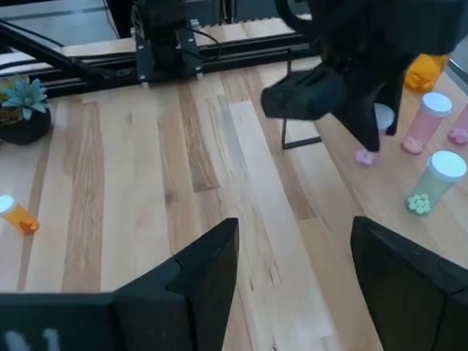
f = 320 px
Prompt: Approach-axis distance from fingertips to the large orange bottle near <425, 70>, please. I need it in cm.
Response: It's 29.6 cm.

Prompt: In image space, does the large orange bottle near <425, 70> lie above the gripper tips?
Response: Yes.

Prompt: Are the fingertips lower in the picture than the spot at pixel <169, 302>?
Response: No.

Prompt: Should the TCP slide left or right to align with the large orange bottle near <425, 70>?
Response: My answer: right.

